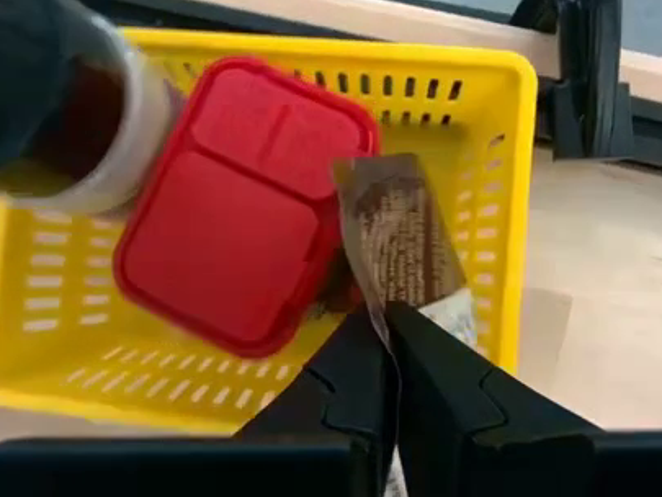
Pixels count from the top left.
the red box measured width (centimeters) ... 5
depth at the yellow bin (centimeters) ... 18
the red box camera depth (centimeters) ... 12
